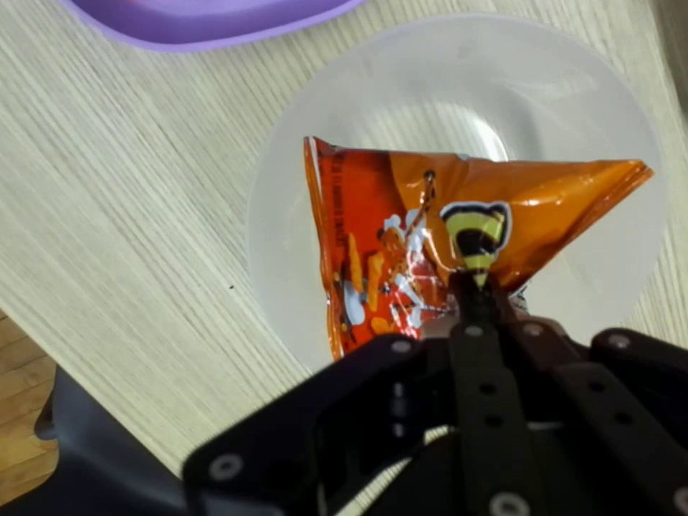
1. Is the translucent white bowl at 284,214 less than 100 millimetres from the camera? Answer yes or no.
No.
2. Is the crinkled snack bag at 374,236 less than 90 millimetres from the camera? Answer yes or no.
No.
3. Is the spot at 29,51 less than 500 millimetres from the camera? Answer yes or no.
Yes.
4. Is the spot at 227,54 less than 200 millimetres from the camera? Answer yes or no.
No.
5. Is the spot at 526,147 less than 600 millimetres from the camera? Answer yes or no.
Yes.
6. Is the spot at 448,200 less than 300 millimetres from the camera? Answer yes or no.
Yes.
